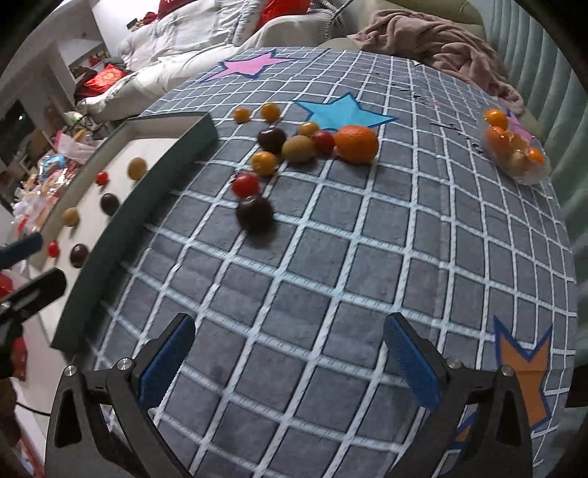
Query: camera to the point at (315, 384) distance pls
[inches] Round it.
Result: 5
Query: The red tomato at (245, 185) and the point at (167, 188): which one is nearer to the camera?
Result: red tomato at (245, 185)
Query: Could you check if the dark plum at (254, 218) is closer to the camera than 10 inches? Yes or no?
Result: yes
Query: Is the point at (250, 193) more remote from the camera than the point at (272, 284)? Yes or no?
Result: yes
Query: What distance separates the checked table at (331, 294) from the camera? [inches] Round it.
Result: 5
Query: Report the depth value at the point at (243, 287). [inches] Round it.
Result: 6
Query: distance from camera to the point at (472, 307)? [inches] Round it.
Result: 5
Query: What depth does the camera see the point at (438, 308) at? [inches] Round it.
Result: 5
